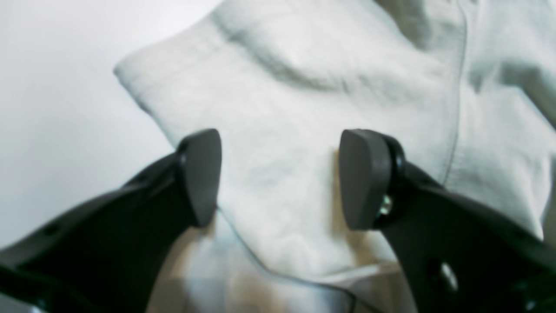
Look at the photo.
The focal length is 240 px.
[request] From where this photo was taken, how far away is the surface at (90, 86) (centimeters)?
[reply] 10.5 cm
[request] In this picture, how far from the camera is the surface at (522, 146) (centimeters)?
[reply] 13.6 cm
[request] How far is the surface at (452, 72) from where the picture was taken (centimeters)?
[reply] 13.9 cm
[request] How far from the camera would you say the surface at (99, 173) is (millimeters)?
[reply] 104 mm
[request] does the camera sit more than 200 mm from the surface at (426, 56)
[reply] No
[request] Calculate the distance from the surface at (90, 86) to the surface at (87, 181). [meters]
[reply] 0.043 m
